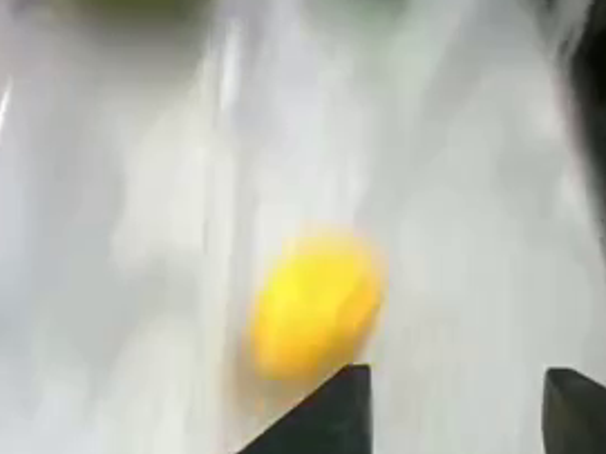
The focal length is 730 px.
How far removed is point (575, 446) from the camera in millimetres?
86

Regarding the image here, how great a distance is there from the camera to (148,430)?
27.0cm

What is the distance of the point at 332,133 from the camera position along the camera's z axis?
391 mm

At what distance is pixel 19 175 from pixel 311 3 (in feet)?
0.707

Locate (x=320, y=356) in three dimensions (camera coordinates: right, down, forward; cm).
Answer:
(0.7, 5.0, 27.6)

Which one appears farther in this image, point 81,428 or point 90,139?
point 90,139

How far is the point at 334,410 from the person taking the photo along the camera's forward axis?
0.284ft

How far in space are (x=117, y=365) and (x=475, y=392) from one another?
0.156 metres

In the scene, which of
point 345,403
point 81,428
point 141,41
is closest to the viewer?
point 345,403

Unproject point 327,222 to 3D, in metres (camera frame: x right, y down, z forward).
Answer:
(0.013, -0.002, 0.355)

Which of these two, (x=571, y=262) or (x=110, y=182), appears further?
(x=571, y=262)

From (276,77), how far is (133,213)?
12.5cm

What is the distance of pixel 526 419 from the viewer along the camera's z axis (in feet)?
1.058

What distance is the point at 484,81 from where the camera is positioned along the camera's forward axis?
0.465m

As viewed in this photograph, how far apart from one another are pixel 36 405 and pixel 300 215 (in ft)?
0.475

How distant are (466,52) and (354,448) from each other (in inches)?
17.01

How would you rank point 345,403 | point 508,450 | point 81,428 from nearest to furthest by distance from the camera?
point 345,403 → point 81,428 → point 508,450

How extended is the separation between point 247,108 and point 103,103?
70 mm

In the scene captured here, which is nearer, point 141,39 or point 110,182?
point 110,182

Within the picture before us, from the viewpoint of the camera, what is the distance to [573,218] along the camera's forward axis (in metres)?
0.417

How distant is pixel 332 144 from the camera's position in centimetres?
38.7

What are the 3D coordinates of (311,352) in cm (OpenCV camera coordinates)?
(0.4, 4.8, 27.3)

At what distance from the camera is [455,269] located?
1.191 feet
